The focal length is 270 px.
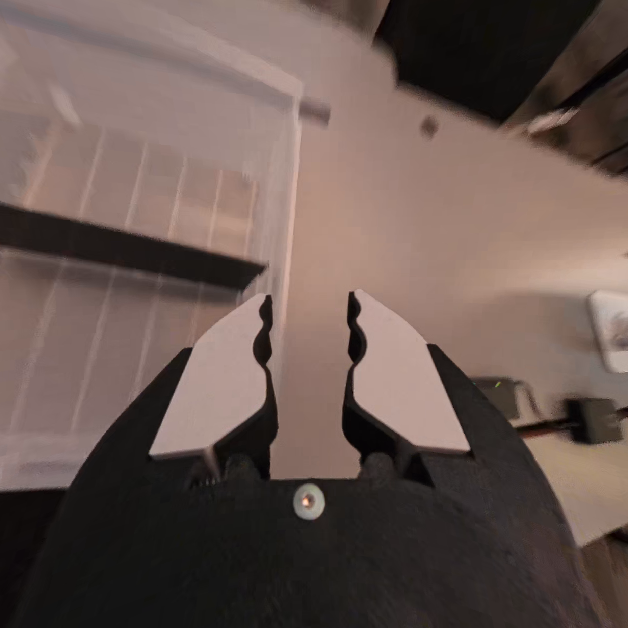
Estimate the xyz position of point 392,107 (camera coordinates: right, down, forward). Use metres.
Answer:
(0.120, -0.318, 0.415)

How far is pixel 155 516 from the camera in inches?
1.91

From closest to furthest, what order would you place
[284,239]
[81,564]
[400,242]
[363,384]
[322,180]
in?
[81,564]
[363,384]
[284,239]
[322,180]
[400,242]

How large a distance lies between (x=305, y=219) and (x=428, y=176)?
0.895 ft

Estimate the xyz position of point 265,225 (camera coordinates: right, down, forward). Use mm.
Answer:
(-50, -90, 276)

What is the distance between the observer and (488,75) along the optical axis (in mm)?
606

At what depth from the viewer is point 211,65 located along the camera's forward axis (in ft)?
0.650

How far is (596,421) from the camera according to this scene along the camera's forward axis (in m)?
0.454

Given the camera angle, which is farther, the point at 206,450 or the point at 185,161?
the point at 185,161

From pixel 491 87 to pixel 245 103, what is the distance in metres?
0.709

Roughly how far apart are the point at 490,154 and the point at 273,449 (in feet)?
2.174

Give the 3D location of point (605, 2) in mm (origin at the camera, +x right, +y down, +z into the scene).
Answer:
(3433, -3677, 3184)

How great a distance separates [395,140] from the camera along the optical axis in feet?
1.329

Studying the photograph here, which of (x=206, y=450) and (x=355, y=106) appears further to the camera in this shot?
(x=355, y=106)

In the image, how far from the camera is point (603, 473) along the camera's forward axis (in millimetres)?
475

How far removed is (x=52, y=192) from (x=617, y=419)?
2.753ft

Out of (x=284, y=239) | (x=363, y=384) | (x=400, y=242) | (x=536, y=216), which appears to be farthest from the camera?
(x=536, y=216)

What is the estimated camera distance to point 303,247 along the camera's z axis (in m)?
0.307

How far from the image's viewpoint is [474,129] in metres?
0.545

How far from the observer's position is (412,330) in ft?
0.335

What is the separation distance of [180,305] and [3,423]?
13.8 centimetres

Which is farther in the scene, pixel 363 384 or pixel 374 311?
pixel 374 311

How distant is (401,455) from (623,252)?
99.1 cm
